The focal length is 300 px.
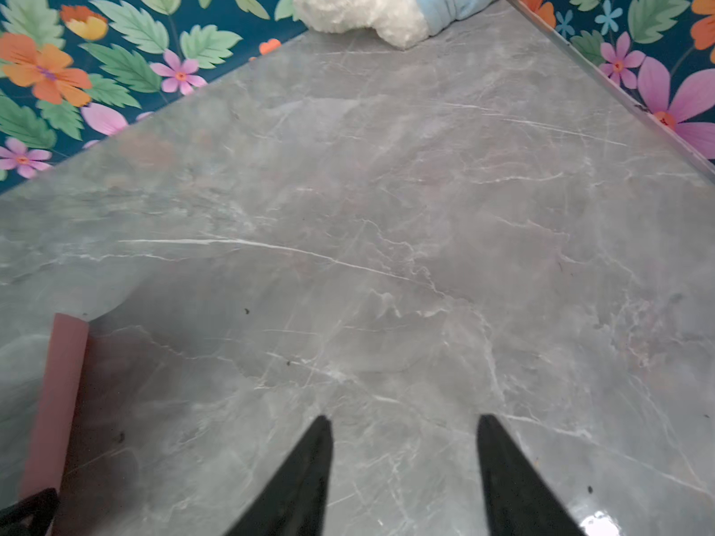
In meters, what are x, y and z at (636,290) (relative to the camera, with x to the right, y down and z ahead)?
(0.220, 0.017, 0.211)

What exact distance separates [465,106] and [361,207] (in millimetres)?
154

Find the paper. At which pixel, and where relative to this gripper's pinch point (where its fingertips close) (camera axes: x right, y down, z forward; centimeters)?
[56,394], offset (-25.2, 4.6, 18.3)

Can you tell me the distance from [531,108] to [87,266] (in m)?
0.517

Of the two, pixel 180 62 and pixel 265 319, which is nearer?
pixel 265 319

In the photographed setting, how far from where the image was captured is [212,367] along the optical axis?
297mm

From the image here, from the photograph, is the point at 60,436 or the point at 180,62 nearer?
the point at 60,436

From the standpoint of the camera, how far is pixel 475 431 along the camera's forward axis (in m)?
0.217

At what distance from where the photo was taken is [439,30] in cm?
34.6

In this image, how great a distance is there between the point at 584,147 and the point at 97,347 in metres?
0.517

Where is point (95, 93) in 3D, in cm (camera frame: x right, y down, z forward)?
(-33.9, -21.3, 43.8)

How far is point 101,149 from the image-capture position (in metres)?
0.460

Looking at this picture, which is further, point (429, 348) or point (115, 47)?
point (115, 47)

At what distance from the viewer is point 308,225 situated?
12.53 inches

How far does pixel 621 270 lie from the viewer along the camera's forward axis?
0.716 ft

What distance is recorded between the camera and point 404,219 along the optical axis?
0.947ft

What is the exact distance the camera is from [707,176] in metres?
0.222

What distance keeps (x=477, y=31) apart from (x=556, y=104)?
13.5cm
